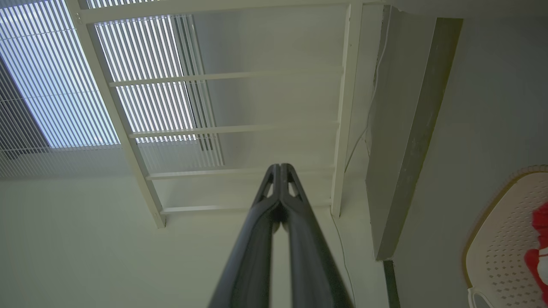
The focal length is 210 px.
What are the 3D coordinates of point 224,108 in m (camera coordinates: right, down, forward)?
(-0.233, -0.220, 0.998)

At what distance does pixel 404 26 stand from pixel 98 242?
1545mm

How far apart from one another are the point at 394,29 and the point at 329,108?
1.325 ft

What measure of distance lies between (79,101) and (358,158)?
4.654 feet

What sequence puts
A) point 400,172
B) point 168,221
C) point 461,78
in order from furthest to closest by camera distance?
point 168,221
point 400,172
point 461,78

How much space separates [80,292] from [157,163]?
689 millimetres

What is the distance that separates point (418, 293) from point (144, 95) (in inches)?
50.48

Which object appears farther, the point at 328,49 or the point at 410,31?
the point at 328,49

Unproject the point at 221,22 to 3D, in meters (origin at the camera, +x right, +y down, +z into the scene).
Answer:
(-0.213, -0.533, 0.831)

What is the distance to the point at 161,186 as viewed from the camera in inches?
41.39

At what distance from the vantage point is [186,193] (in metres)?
1.037

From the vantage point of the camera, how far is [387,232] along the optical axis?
2.770 feet

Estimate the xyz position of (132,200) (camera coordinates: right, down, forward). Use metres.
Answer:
(-0.716, 0.237, 1.042)

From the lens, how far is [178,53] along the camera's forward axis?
74.9cm

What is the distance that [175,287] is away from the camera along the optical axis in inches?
35.66

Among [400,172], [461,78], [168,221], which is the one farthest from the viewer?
[168,221]

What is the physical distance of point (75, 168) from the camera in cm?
114.6

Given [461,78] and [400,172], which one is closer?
[461,78]

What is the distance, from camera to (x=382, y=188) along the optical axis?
33.20 inches

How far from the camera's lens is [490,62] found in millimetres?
433

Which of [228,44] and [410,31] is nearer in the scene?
[410,31]

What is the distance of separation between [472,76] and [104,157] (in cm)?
156.2

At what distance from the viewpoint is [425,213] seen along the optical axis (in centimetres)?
69.1
